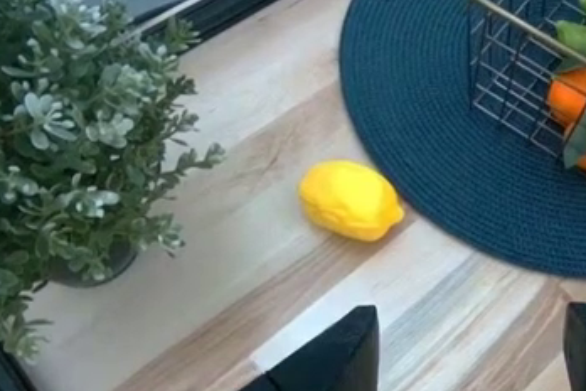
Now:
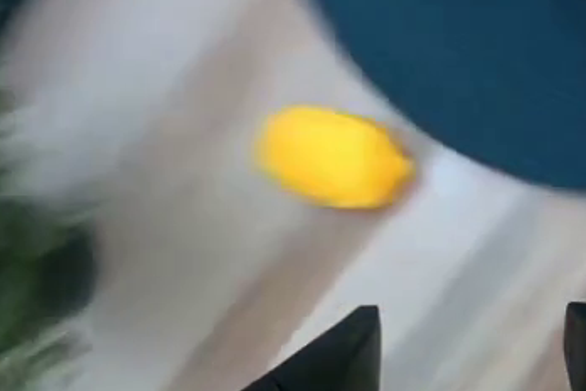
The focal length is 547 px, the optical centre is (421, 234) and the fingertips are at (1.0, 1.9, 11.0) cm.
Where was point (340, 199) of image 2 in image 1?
[355, 222]
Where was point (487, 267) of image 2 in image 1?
[438, 299]
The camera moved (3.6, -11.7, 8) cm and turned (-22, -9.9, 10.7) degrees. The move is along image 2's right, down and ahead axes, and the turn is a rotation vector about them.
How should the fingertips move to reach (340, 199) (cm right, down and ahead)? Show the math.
In image 1: (355, 222)
Lens distortion: small
Corrected for the turn = (355, 222) rotated by (22, 9.9, -10.7) degrees = (427, 5)
Parallax in y = 5 - 199 = -194 px
Pixels from centre = 5 - 234 = -229 px
Depth = (focal length · move down - pixels from centre · move ahead) / parallax = (547 · (-11.7) - (-229) · 8) / (-194) = (-6399.9 - (-1832)) / (-194) = -4567.9 / (-194) = 23.5 cm
Right of the camera = (x - centre x) · depth / focal length = (340 - 421) · 23.5 / 547 = -3.5 cm
Down from the camera = (y - centre y) · depth / focal length = (199 - 234) · 23.5 / 547 = -1.5 cm
Offset = (right, down, depth) - fingertips = (-3.5, -1.5, 23.5) - (1.0, 1.9, 11.0) = (-4.5, -3.4, 12.5) cm
If I closed now, would that point be between the fingertips? no
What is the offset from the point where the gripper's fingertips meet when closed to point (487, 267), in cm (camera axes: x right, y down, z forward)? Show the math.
In image 1: (438, 299)
Lens distortion: small
Corrected for the turn = (438, 299) rotated by (22, 9.9, -10.7) degrees = (529, 71)
Parallax in y = 71 - 267 = -196 px
Pixels from centre = 71 - 234 = -163 px
Depth = (focal length · move down - pixels from centre · move ahead) / parallax = (547 · (-11.7) - (-163) · 8) / (-196) = (-6399.9 - (-1304)) / (-196) = -5095.9 / (-196) = 26.0 cm
Right of the camera = (x - centre x) · depth / focal length = (487 - 421) · 26.0 / 547 = 3.1 cm
Down from the camera = (y - centre y) · depth / focal length = (267 - 234) · 26.0 / 547 = 1.6 cm
Offset = (right, down, depth) - fingertips = (3.1, 1.6, 26.0) - (1.0, 1.9, 11.0) = (2.1, -0.3, 15.0) cm
If I closed now, would that point be between the fingertips? no
